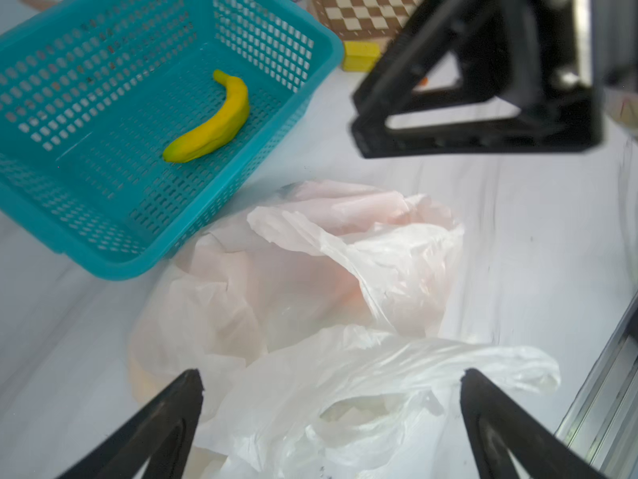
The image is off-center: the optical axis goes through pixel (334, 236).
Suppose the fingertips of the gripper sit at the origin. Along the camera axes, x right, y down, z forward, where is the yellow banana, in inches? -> (-5.8, -6.9, 10.0)
